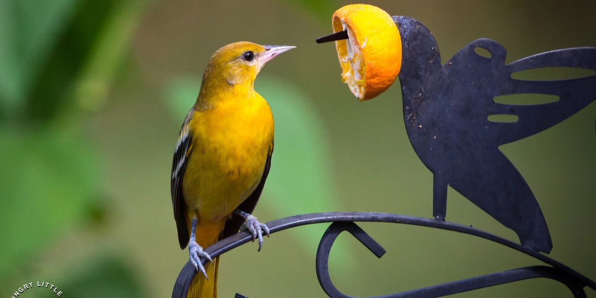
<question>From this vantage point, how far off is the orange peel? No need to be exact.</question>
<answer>Approximately 63 cm</answer>
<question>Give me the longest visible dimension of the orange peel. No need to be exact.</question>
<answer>Approximately 6 cm</answer>
